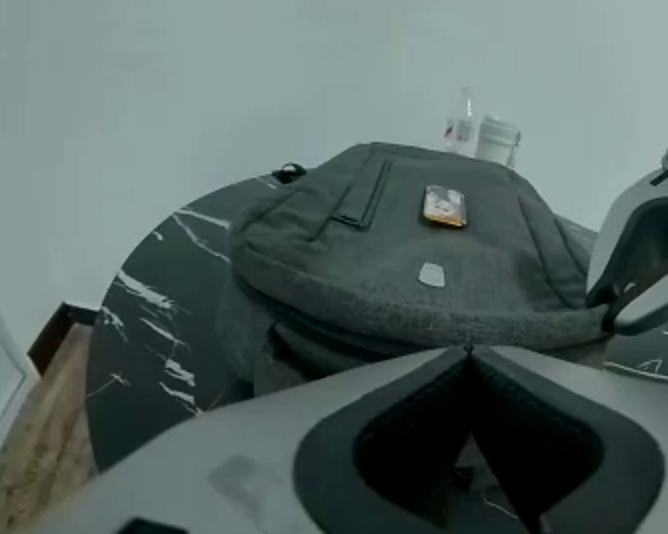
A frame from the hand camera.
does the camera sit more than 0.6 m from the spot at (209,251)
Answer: No
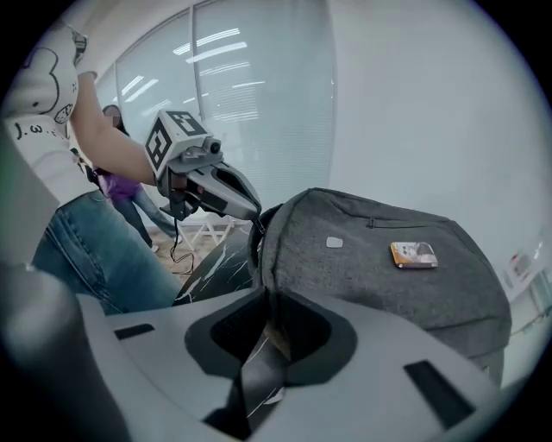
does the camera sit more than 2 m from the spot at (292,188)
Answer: No
